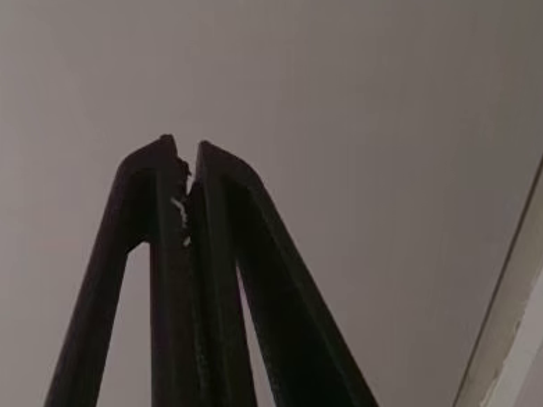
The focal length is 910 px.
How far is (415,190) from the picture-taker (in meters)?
1.09

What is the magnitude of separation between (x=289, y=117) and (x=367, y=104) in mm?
82

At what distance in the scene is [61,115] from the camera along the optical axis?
0.96m

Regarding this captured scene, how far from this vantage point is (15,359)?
4.012ft

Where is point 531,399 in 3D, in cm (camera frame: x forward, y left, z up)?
(133.1, -35.1, -27.2)

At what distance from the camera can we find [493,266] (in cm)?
118.9

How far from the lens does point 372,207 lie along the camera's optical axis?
1095 mm

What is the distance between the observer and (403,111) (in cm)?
100.4

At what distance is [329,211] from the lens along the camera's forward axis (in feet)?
3.58

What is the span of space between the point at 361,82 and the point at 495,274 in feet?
1.20

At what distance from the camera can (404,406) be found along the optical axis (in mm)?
1375

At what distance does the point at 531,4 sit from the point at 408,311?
1.494 ft

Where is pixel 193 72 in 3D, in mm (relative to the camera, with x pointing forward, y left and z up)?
(940, 83, 136)

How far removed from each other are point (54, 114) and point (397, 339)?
22.85 inches

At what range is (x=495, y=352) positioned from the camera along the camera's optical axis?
1.32 meters

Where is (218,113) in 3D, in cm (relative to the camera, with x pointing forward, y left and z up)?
(97.9, 5.9, 9.7)
